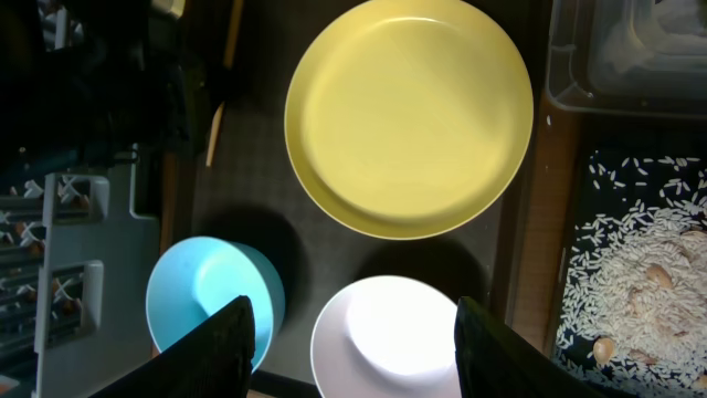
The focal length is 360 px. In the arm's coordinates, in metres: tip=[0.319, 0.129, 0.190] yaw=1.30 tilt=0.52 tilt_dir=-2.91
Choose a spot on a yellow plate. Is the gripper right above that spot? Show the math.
Yellow plate: pixel (409, 108)
Spot straight below the gripper: (417, 247)
Error right in the image ≈ -0.006 m
Error up in the image ≈ 0.108 m
Image right, in the arm's axes = (cos(yaw), sin(yaw)) = (cos(1.30), sin(1.30)) = (0.267, 0.964)
Image up, in the arm's axes = (-sin(yaw), cos(yaw)) = (-0.964, 0.267)
Move = error right × image right + error up × image up = -0.006 × (0.267, 0.964) + 0.108 × (-0.964, 0.267) = (-0.106, 0.023) m
Goal = tip + move = (0.319, 0.129) + (-0.106, 0.023) = (0.213, 0.152) m
Distance to move = √((-0.106)² + 0.023²) = 0.108 m
Lined up (within 0.02 m)? 0.108 ≥ 0.02, so no
